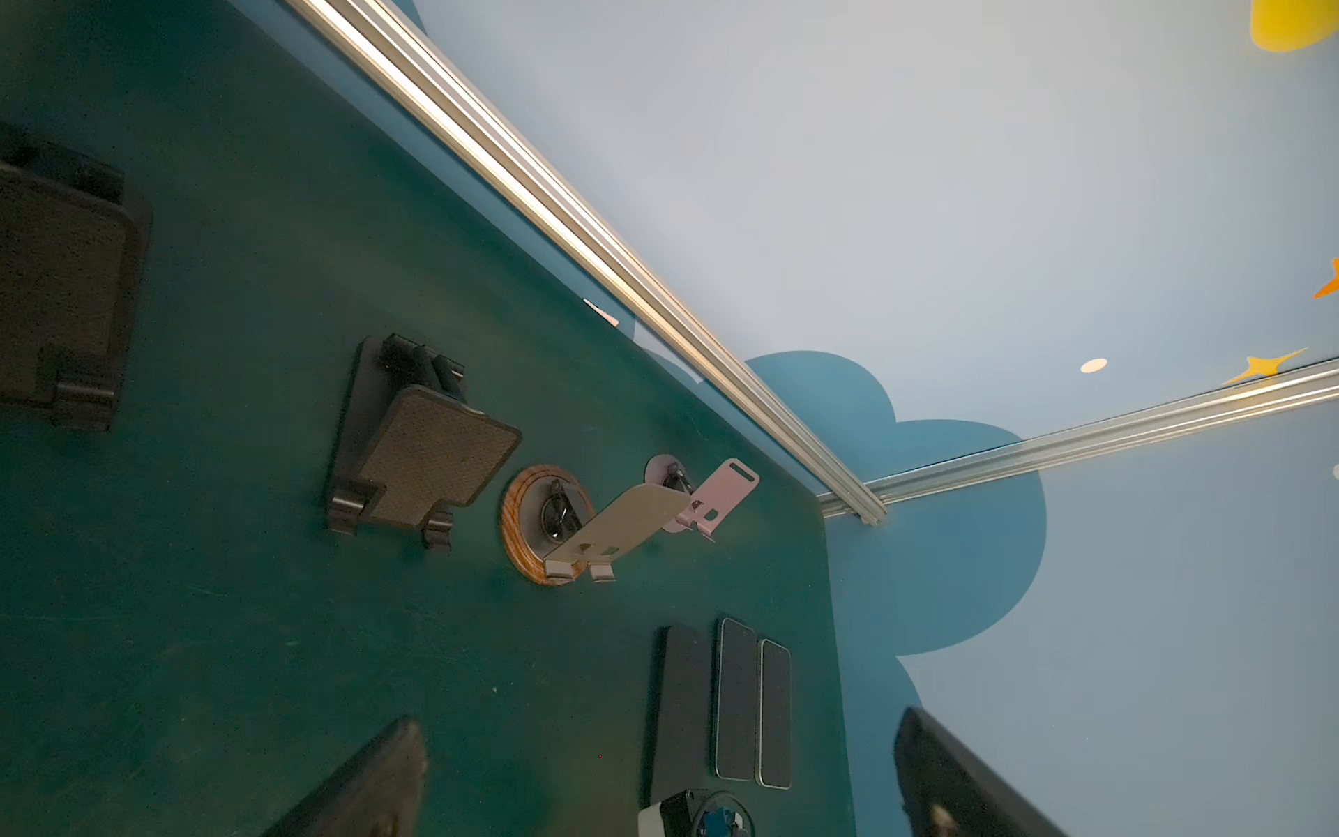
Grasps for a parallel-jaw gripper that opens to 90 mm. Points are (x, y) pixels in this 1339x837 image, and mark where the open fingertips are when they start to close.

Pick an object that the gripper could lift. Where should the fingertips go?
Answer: [[369, 384], [512, 462]]

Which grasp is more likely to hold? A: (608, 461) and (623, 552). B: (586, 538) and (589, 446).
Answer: A

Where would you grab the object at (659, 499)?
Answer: [[644, 545], [651, 481]]

